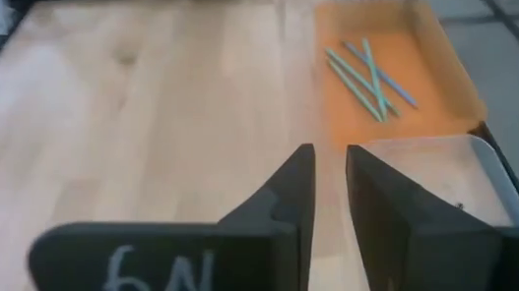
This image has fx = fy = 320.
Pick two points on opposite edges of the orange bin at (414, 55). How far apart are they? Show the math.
Actual size ≈ 20.0 cm
Edge pixels: (322, 75), (458, 60)
Apparent size = √((458 - 322)² + (75 - 60)²) = 137 px
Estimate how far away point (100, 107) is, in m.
0.471
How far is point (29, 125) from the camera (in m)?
0.449
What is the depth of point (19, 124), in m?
0.450
